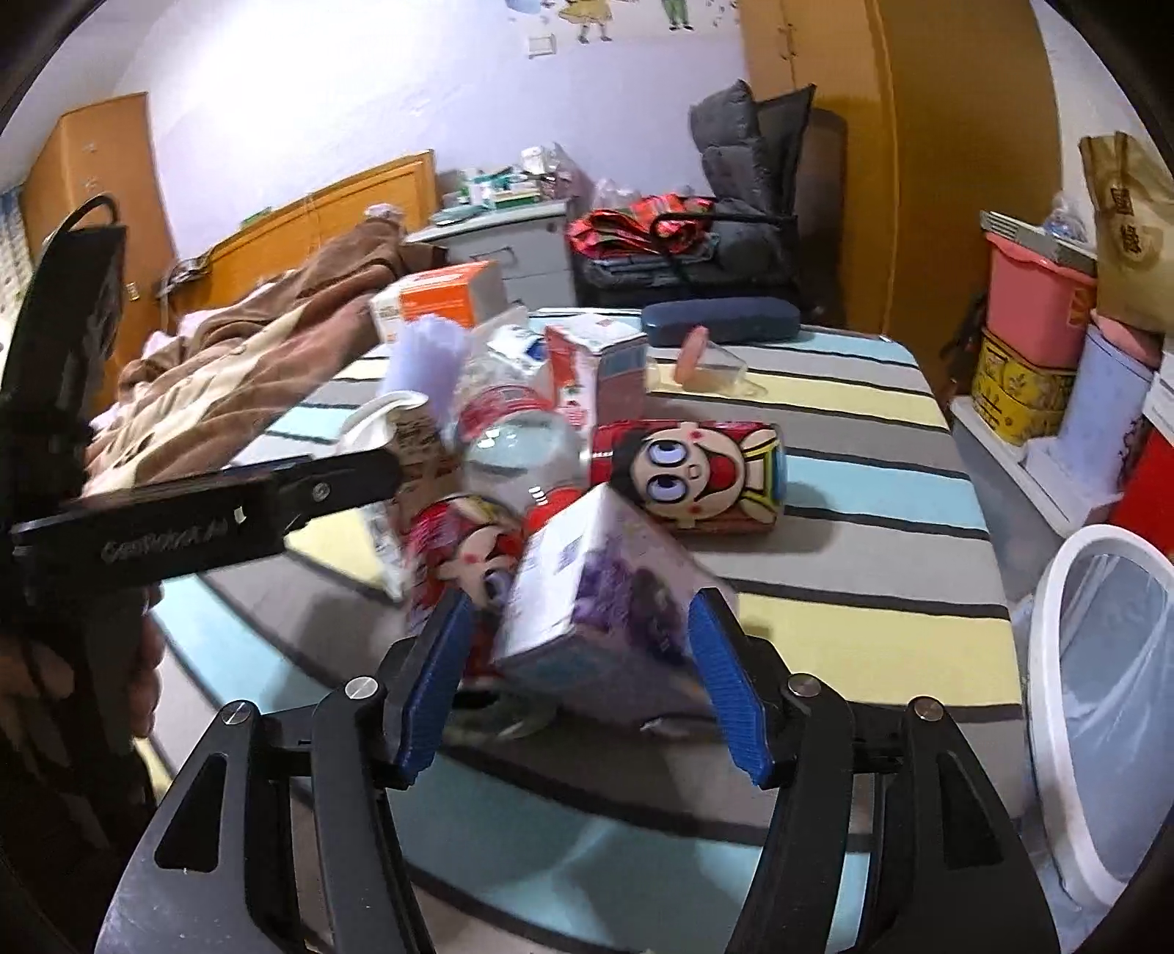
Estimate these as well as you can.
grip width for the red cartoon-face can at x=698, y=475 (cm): 4.6
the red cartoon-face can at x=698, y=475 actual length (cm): 8.1
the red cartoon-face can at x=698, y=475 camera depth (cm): 17.6
